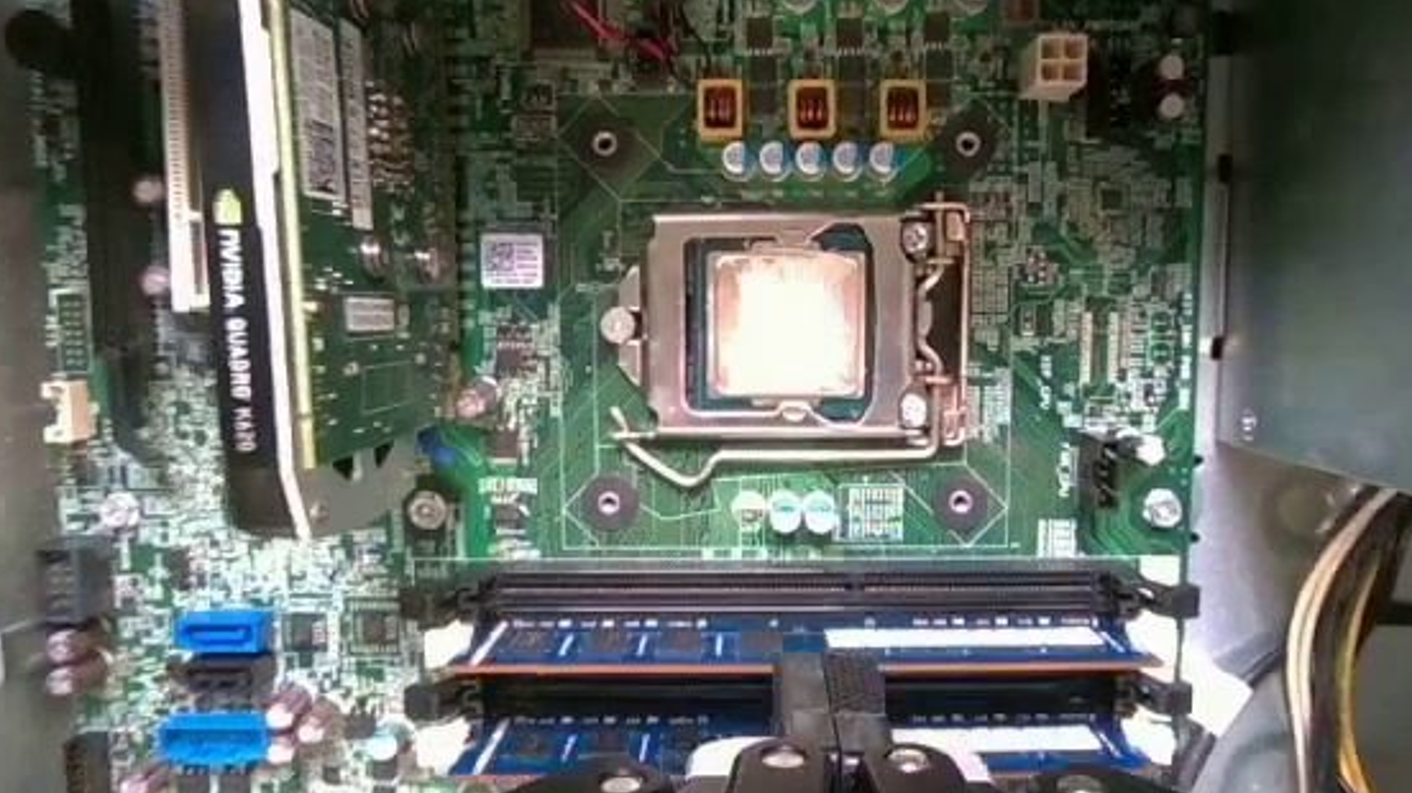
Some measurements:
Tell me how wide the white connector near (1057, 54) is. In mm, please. 12
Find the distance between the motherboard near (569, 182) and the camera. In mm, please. 210
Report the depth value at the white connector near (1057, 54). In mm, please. 196
